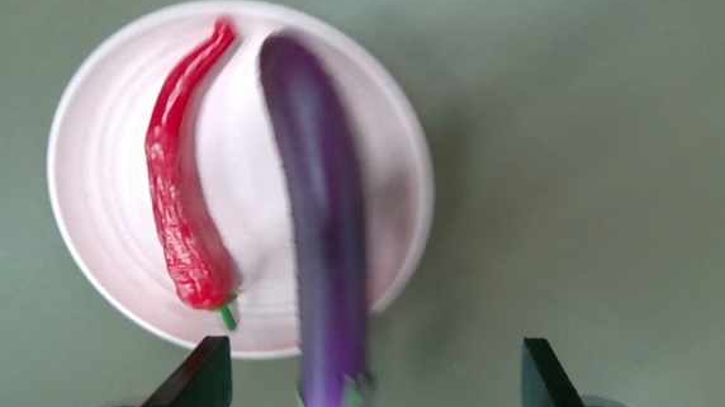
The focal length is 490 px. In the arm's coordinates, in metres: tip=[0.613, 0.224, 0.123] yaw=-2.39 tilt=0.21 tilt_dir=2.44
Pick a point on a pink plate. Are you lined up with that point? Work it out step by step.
Pink plate: pixel (95, 121)
Spot straight below the gripper: (385, 211)
Offset right in the image ≈ -0.154 m
Offset up in the image ≈ 0.055 m
Image right, in the arm's axes = (cos(yaw), sin(yaw)) = (cos(-2.39), sin(-2.39)) = (-0.731, -0.683)
Image up, in the arm's axes = (-sin(yaw), cos(yaw)) = (0.683, -0.731)
Move = offset right * image right + offset up * image up = -0.154 * (-0.731, -0.683) + 0.055 * (0.683, -0.731) = (0.150, 0.065) m
Goal = tip + move = (0.613, 0.224) + (0.150, 0.065) = (0.763, 0.289) m
Distance to move = sqrt(0.150^2 + 0.065^2) = 0.163 m
Lined up (within 0.02 m)? 0.163 >= 0.02, so no
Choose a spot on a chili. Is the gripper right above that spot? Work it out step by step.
Chili: pixel (178, 183)
Spot straight below the gripper: (385, 211)
Offset right in the image ≈ -0.108 m
Offset up in the image ≈ 0.023 m
Image right, in the arm's axes = (cos(yaw), sin(yaw)) = (cos(-2.39), sin(-2.39)) = (-0.731, -0.683)
Image up, in the arm's axes = (-sin(yaw), cos(yaw)) = (0.683, -0.731)
Move = offset right * image right + offset up * image up = -0.108 * (-0.731, -0.683) + 0.023 * (0.683, -0.731) = (0.095, 0.057) m
Goal = tip + move = (0.613, 0.224) + (0.095, 0.057) = (0.708, 0.281) m
Distance to move = sqrt(0.095^2 + 0.057^2) = 0.111 m
Lined up (within 0.02 m)? 0.111 >= 0.02, so no
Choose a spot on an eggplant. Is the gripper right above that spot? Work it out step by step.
Eggplant: pixel (320, 222)
Spot straight below the gripper: (385, 211)
Offset right in the image ≈ -0.031 m
Offset up in the image ≈ 0.010 m, ignoring height (the point only appears below the landing spot because of the viewpoint)
Image right, in the arm's axes = (cos(yaw), sin(yaw)) = (cos(-2.39), sin(-2.39)) = (-0.731, -0.683)
Image up, in the arm's axes = (-sin(yaw), cos(yaw)) = (0.683, -0.731)
Move = offset right * image right + offset up * image up = -0.031 * (-0.731, -0.683) + 0.010 * (0.683, -0.731) = (0.029, 0.014) m
Goal = tip + move = (0.613, 0.224) + (0.029, 0.014) = (0.642, 0.238) m
Distance to move = sqrt(0.029^2 + 0.014^2) = 0.032 m
Lined up (within 0.02 m)? 0.032 >= 0.02, so no
